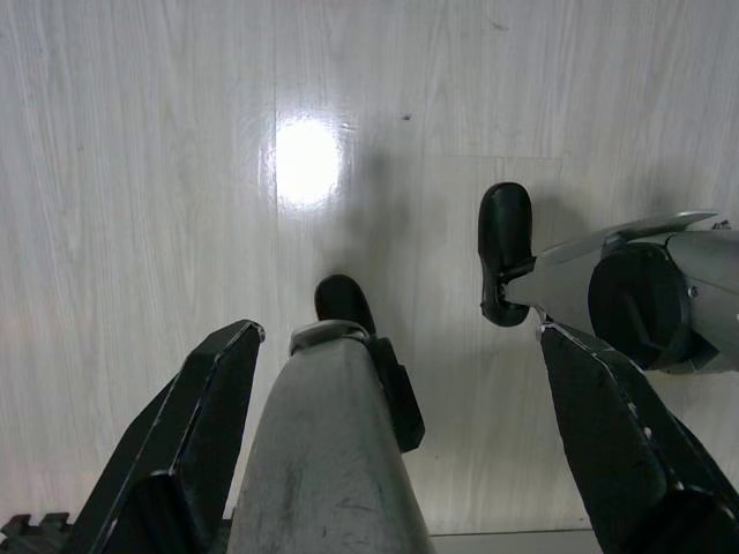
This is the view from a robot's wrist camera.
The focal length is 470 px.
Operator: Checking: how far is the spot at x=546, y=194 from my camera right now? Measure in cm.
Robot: 63 centimetres.
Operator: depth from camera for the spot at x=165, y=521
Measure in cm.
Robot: 7 centimetres.
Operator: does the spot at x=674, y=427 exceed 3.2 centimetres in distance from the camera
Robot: Yes.
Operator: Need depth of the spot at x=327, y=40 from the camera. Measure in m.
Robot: 0.57 metres.
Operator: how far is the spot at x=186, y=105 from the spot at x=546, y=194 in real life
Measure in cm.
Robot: 48 centimetres.
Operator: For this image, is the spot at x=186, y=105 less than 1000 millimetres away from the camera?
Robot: Yes.
